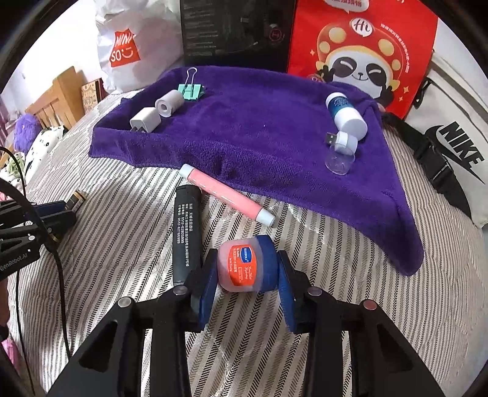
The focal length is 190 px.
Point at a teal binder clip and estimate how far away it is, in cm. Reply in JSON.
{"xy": [192, 91], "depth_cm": 23.1}
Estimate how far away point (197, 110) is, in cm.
22.1
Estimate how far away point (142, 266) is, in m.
0.119
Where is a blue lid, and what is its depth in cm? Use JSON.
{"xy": [270, 258], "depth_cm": 10.7}
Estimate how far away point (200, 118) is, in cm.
20.9
